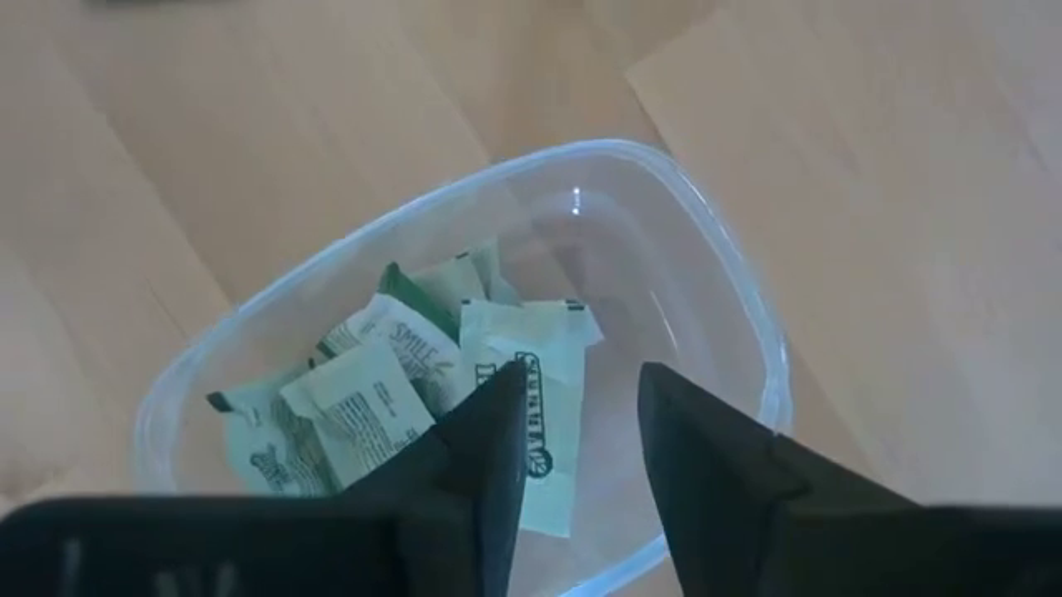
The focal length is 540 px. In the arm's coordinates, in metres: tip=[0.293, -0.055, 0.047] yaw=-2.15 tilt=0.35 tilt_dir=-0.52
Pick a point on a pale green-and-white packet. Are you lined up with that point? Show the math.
Pale green-and-white packet: pixel (540, 332)
Spot straight below the gripper: (573, 368)
Gap right in the picture ≈ -0.009 m
Gap up in the picture ≈ 0.010 m
Picture right, in the arm's axes = (cos(yaw), sin(yaw)) = (cos(-2.15), sin(-2.15)) = (-0.547, -0.837)
Picture up, in the arm's axes = (-sin(yaw), cos(yaw)) = (0.837, -0.547)
Move = gap right × picture right + gap up × picture up = -0.009 × (-0.547, -0.837) + 0.010 × (0.837, -0.547) = (0.013, 0.002) m
Goal = tip + move = (0.293, -0.055) + (0.013, 0.002) = (0.306, -0.053) m
Distance to move = √(0.013² + 0.002²) = 0.013 m
Lined up (within 0.02 m)? 0.013 < 0.02, so yes
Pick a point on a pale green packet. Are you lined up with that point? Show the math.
Pale green packet: pixel (355, 395)
Spot straight below the gripper: (573, 368)
Gap right in the picture ≈ -0.057 m
Gap up in the picture ≈ -0.008 m
Picture right, in the arm's axes = (cos(yaw), sin(yaw)) = (cos(-2.15), sin(-2.15)) = (-0.547, -0.837)
Picture up, in the arm's axes = (-sin(yaw), cos(yaw)) = (0.837, -0.547)
Move = gap right × picture right + gap up × picture up = -0.057 × (-0.547, -0.837) + (-0.008) × (0.837, -0.547) = (0.024, 0.052) m
Goal = tip + move = (0.293, -0.055) + (0.024, 0.052) = (0.317, -0.003) m
Distance to move = √(0.024² + 0.052²) = 0.057 m
Lined up (within 0.02 m)? 0.057 ≥ 0.02, so no
